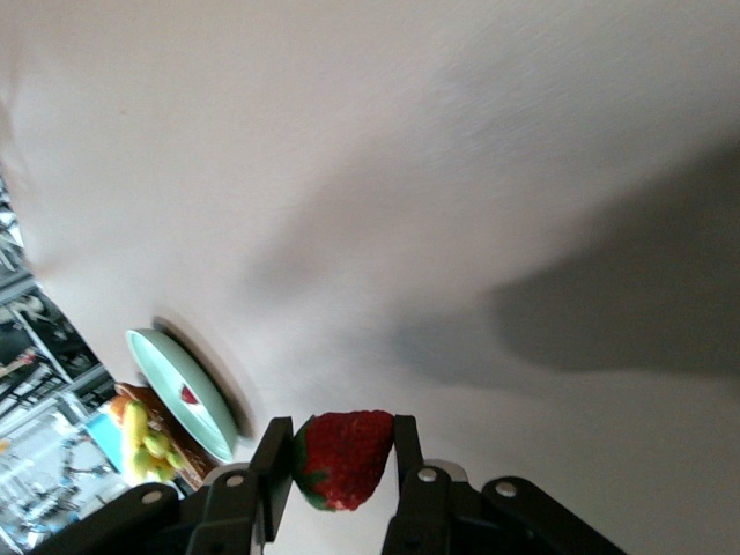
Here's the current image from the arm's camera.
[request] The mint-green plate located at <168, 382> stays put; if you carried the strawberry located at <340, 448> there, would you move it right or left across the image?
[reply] Left.
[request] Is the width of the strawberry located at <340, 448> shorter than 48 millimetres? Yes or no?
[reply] Yes.
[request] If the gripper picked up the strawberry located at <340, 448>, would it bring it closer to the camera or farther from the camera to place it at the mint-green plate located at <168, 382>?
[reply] Farther.
